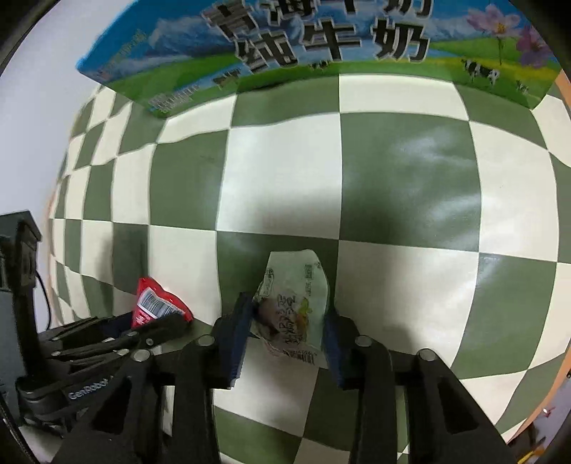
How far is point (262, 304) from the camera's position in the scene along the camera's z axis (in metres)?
0.112

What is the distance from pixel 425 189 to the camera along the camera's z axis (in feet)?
0.313

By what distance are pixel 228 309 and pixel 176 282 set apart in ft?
0.154

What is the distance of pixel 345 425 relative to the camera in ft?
0.332

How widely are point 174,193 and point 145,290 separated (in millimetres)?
78

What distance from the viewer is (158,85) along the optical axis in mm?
125

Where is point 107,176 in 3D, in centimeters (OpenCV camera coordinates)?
(-20.3, -7.3, 18.6)

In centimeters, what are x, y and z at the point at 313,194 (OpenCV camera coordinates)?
(1.5, -2.4, 11.6)

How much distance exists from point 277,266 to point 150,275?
0.113m

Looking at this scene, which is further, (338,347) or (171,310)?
(171,310)

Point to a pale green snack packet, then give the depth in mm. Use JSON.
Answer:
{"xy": [294, 303], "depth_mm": 103}

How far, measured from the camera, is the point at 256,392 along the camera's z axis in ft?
0.402

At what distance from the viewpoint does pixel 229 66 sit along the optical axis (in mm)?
115

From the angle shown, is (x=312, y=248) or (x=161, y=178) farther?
(x=161, y=178)

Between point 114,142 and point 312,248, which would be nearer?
point 312,248

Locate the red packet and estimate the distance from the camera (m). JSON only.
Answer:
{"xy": [156, 303], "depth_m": 0.139}

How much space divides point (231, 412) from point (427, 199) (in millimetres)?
192

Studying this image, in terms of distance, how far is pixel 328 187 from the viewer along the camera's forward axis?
113 millimetres

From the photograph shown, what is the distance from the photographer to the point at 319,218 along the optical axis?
11.4cm
